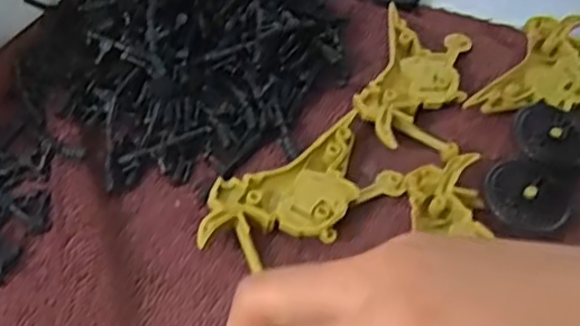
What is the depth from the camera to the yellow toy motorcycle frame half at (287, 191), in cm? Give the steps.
Edges: (196, 244), (403, 178)
True size parallel to the image plane ≈ 9.7 cm
Size in pixels = √((403 - 196)² + (244 - 178)²) = 217 px
Focal length ≈ 680 px
Depth = focal length · true size / size in pixels = 680 · 9.7 / 217 = 30.4 cm
